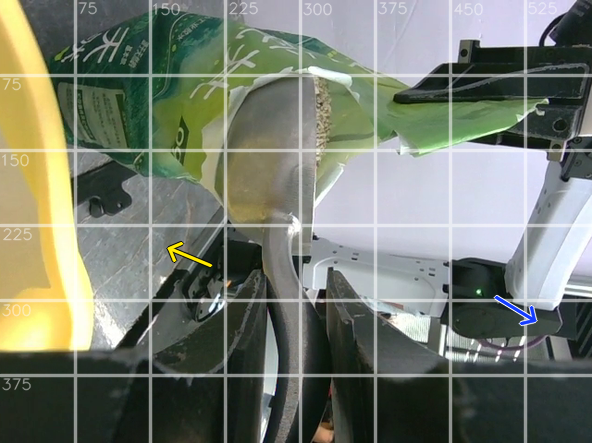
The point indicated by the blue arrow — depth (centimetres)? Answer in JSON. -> {"answer_cm": 46.6}
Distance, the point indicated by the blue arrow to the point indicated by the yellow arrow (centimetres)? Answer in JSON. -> {"answer_cm": 45.5}
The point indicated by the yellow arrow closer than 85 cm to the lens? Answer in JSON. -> {"answer": true}
